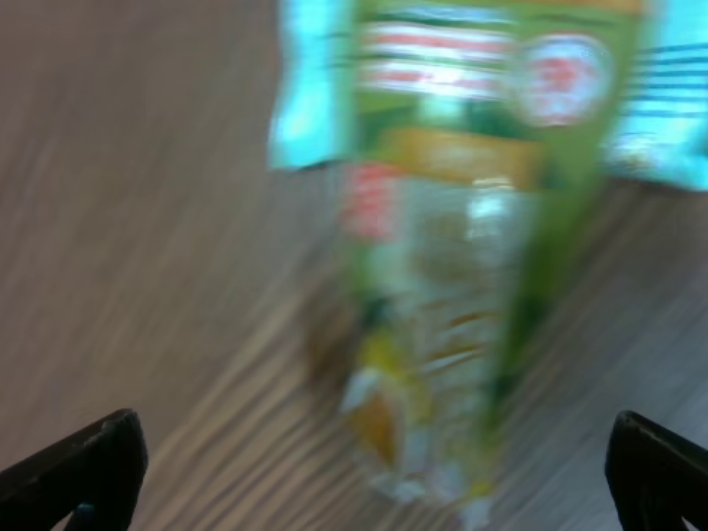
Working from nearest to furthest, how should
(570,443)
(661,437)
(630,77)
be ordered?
1. (661,437)
2. (630,77)
3. (570,443)

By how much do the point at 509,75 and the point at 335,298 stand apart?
0.090 metres

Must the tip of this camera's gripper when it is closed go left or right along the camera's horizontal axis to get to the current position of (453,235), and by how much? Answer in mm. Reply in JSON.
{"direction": "right", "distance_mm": 27}

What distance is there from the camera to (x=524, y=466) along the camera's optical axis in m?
0.158

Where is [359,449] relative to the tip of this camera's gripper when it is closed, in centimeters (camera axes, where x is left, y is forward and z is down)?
(0.2, 7.7, 3.1)

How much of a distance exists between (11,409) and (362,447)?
0.153m

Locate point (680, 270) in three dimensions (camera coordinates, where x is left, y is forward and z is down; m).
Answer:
(-0.099, 0.140, 0.002)

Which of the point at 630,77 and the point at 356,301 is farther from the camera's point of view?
the point at 356,301

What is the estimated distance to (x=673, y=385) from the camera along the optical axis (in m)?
0.144

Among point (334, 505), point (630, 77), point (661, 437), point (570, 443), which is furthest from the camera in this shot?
point (334, 505)

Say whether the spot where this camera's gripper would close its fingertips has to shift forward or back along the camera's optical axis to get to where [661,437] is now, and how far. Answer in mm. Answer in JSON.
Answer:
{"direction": "back", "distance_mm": 17}

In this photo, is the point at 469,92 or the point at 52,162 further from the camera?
the point at 52,162

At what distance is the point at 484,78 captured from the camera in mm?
142

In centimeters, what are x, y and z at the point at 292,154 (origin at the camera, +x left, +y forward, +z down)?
(2.1, 16.3, -3.8)

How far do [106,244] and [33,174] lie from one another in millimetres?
42

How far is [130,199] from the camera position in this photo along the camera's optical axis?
183 millimetres

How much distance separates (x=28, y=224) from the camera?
7.71 inches

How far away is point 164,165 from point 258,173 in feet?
0.123

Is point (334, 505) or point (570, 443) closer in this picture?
point (570, 443)

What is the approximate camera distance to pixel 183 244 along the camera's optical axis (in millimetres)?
180

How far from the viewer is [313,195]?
0.543ft

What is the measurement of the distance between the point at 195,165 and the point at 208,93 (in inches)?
1.02

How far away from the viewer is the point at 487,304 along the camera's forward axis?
15.0 cm

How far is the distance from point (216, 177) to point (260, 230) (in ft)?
0.083

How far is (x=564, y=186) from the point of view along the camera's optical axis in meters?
0.141

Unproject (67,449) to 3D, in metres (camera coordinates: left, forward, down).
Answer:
(0.045, 0.077, 0.029)

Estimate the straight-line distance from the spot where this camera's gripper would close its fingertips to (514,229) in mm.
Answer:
81
